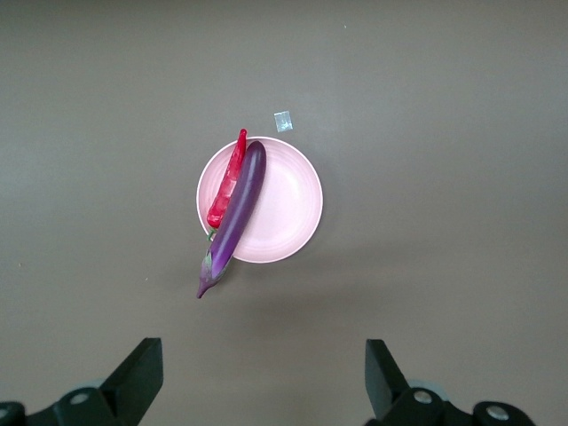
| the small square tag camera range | 54.6cm |
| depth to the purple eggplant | 50.8cm |
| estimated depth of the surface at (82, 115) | 55.7cm |
